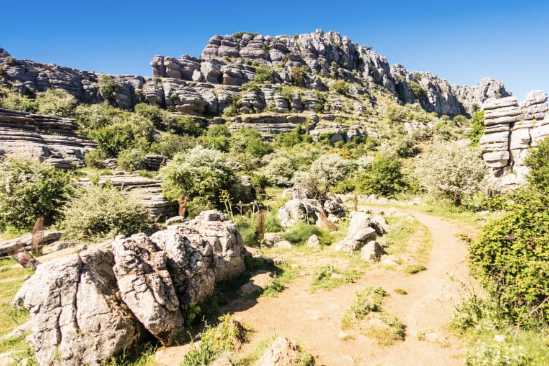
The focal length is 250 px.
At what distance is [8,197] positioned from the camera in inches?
576

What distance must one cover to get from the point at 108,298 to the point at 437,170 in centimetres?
2246

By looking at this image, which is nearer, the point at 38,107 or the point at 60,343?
the point at 60,343

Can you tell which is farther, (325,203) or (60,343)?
(325,203)

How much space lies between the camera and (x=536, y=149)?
20.4 meters

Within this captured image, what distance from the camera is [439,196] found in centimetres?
2074

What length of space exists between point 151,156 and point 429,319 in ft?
106

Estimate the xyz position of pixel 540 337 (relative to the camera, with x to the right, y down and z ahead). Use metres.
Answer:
(5.46, 3.16, 4.92)

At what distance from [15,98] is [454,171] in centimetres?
6886

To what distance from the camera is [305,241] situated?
45.4ft

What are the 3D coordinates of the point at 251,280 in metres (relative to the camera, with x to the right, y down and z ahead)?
(-0.81, 3.55, 9.23)

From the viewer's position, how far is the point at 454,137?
45070 millimetres

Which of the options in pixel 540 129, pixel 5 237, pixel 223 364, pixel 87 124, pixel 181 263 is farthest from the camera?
pixel 87 124

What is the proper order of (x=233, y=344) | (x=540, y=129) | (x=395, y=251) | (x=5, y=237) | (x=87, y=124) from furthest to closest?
(x=87, y=124) → (x=540, y=129) → (x=5, y=237) → (x=395, y=251) → (x=233, y=344)

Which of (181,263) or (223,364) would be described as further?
(181,263)

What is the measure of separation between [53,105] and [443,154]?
188 ft

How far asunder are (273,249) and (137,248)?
7.52m

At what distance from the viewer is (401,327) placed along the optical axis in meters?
6.21

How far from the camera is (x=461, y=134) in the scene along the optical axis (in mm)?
46184

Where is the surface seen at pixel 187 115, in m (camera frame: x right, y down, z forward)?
(-22.04, -17.13, 65.25)

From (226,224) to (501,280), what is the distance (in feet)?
28.3

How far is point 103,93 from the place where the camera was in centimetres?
6750

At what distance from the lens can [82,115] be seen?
149ft
